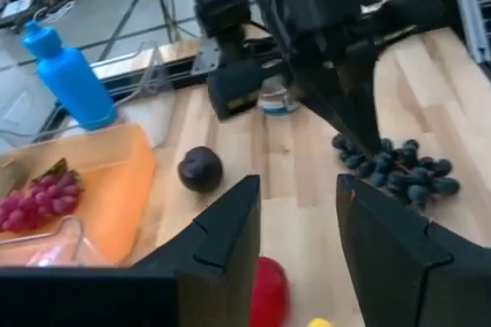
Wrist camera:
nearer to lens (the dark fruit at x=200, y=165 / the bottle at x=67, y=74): the dark fruit
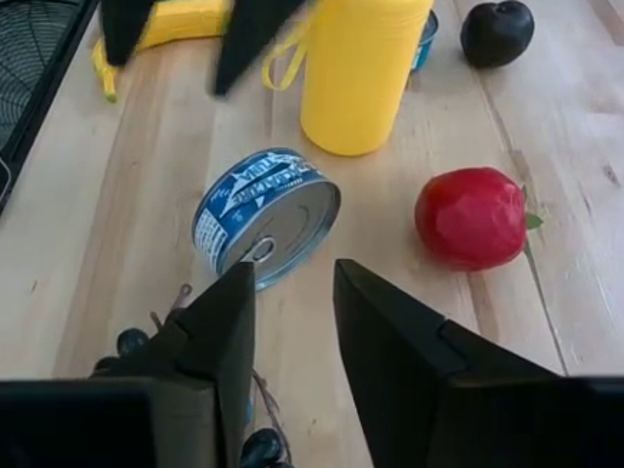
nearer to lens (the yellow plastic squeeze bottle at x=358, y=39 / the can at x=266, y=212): the can
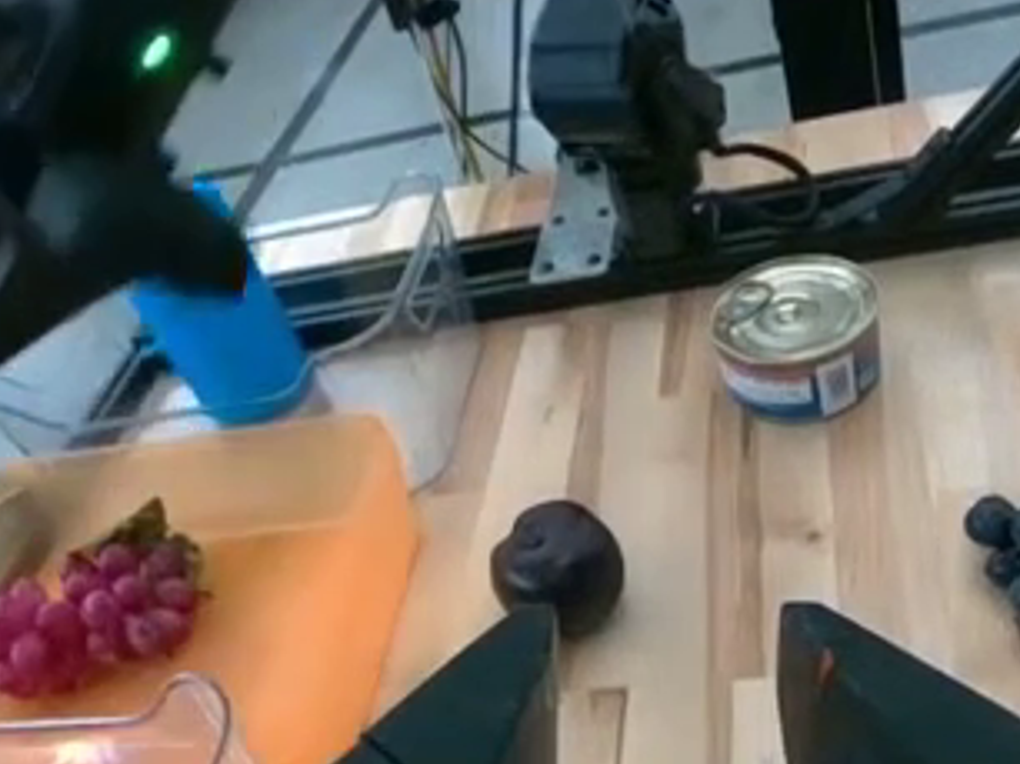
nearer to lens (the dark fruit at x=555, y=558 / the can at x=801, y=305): the dark fruit
